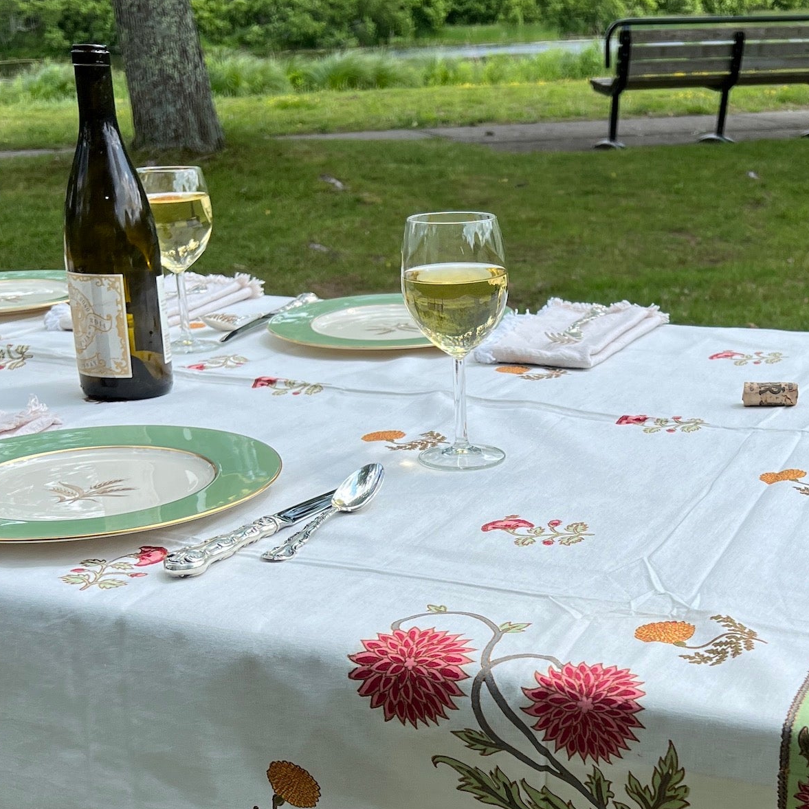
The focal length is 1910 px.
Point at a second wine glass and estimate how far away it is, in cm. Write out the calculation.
Location: (454, 305)
Opposite edges: (451, 212), (462, 467)
Size in the image = √((462 - 451)² + (467 - 212)²) = 255 px
True size ≈ 18.3 cm
Depth = focal length × true size / size in the image = 1910 × 18.3 / 255 = 137.1 cm
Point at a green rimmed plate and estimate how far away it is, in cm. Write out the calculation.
Location: (352, 324)
Opposite edges: (269, 323), (420, 327)
Size in the image = √((420 - 269)² + (327 - 323)²) = 151 px
True size ≈ 14.1 cm
Depth = focal length × true size / size in the image = 1910 × 14.1 / 151 = 178.4 cm
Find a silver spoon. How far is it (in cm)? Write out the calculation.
Location: (337, 504)
Opposite edges: (260, 558), (383, 467)
Size in the image = √((383 - 260)² + (558 - 467)²) = 153 px
True size ≈ 10.5 cm
Depth = focal length × true size / size in the image = 1910 × 10.5 / 153 = 131.1 cm
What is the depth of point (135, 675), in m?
1.185
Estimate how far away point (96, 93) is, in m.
1.533
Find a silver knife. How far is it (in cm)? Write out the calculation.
Location: (240, 537)
Opposite edges: (167, 570), (335, 491)
Size in the image = √((335 - 167)² + (570 - 491)²) = 186 px
True size ≈ 12.1 cm
Depth = focal length × true size / size in the image = 1910 × 12.1 / 186 = 124.3 cm
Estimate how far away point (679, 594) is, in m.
1.204
